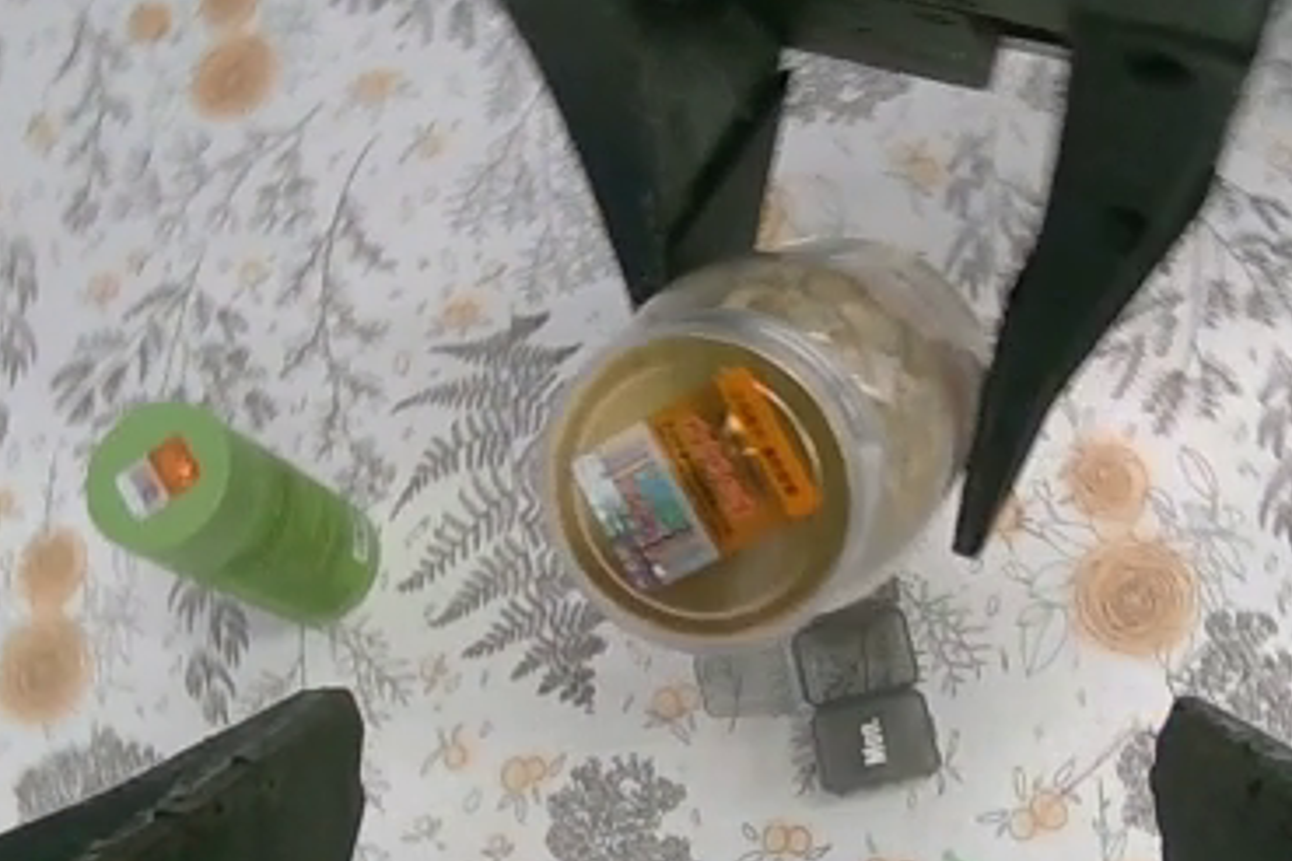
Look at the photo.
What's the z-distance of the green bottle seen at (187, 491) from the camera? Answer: 0.415 m.
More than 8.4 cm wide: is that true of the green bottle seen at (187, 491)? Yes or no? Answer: No.
